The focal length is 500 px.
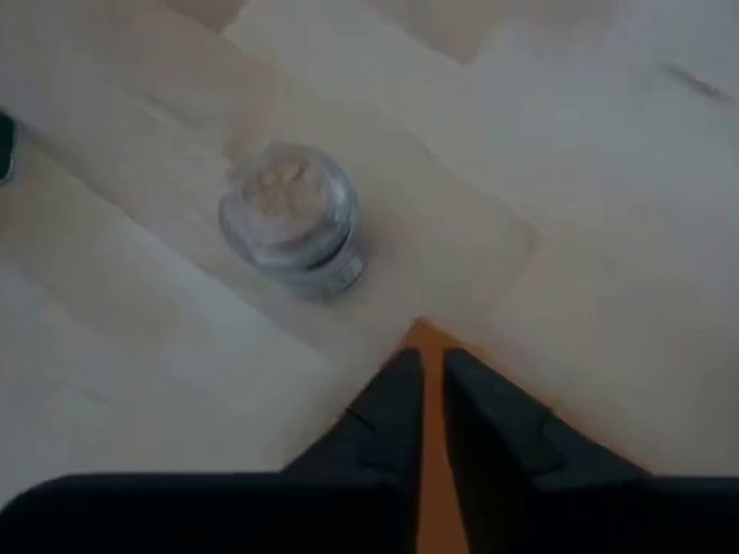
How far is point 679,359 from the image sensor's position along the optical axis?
17.1 centimetres

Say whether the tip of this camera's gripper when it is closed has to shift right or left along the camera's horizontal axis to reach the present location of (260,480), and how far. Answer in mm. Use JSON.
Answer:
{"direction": "left", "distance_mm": 22}

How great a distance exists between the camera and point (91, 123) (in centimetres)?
21.8

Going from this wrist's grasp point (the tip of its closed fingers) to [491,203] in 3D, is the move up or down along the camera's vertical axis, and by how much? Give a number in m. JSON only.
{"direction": "up", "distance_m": 0.047}

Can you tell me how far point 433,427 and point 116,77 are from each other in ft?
0.70

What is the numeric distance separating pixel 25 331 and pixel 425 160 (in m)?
0.17

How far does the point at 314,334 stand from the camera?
188 mm

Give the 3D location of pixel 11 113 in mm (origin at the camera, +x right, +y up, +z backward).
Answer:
(-157, 72, -224)

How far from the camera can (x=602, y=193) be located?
0.19 metres

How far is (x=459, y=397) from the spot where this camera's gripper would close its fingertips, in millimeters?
28

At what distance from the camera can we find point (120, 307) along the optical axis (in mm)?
199

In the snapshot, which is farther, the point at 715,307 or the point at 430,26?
the point at 430,26

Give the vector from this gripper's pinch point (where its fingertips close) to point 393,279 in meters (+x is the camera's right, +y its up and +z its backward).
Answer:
(-0.006, 0.018, -0.080)

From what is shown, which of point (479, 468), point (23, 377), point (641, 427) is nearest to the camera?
point (479, 468)

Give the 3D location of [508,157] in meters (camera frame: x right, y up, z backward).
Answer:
(0.055, 0.047, -0.194)

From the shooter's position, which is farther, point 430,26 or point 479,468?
point 430,26

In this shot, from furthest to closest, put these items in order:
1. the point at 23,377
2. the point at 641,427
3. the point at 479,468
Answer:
1. the point at 23,377
2. the point at 641,427
3. the point at 479,468

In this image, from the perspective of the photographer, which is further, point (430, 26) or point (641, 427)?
point (430, 26)

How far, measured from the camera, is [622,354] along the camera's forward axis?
174 mm

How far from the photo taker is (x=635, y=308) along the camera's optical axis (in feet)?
0.58

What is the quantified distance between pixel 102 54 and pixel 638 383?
0.849ft

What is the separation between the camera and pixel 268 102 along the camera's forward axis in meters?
0.21

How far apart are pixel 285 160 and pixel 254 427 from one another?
98 millimetres

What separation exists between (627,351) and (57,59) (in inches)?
10.55

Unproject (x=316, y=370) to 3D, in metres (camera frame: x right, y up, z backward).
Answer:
(-0.019, -0.034, -0.185)

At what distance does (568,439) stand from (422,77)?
17.5 centimetres

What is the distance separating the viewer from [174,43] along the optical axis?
22.2 cm
